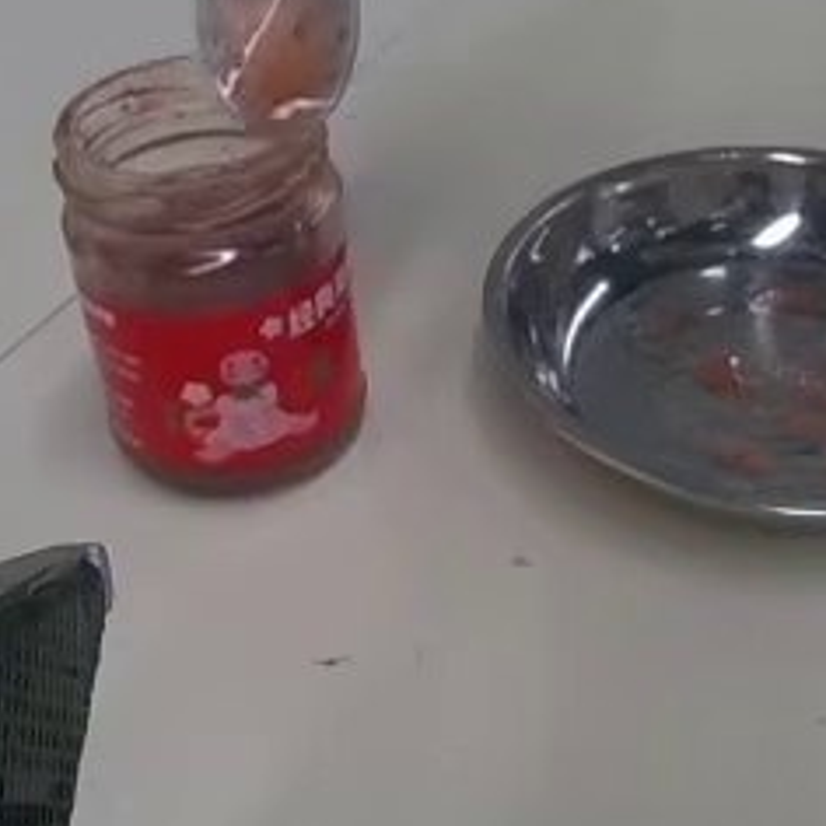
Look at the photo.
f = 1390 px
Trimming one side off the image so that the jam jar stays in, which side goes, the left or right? right
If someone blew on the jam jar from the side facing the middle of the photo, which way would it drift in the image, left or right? left
